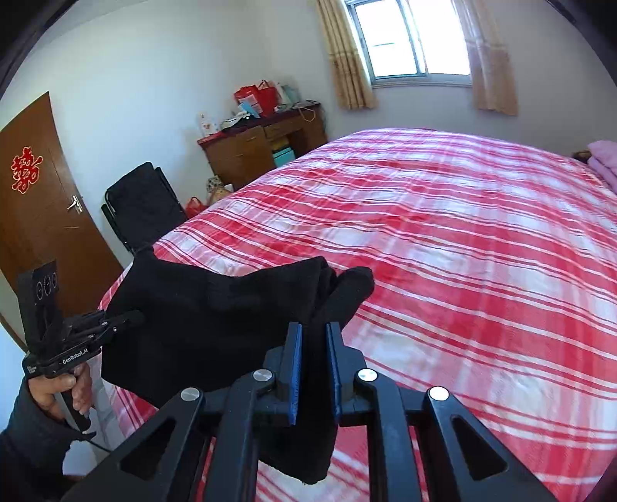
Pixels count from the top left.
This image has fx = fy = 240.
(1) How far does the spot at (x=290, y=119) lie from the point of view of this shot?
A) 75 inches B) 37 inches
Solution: A) 75 inches
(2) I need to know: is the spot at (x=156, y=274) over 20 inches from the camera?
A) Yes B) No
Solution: B) No
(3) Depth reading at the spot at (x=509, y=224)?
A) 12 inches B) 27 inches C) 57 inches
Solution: A) 12 inches
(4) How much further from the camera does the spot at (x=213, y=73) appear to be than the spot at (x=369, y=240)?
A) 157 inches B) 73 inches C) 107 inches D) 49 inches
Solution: D) 49 inches
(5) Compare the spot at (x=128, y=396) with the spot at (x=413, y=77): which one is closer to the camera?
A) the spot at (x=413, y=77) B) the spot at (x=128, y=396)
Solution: B) the spot at (x=128, y=396)
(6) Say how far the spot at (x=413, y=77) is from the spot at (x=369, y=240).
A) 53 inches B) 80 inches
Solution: B) 80 inches
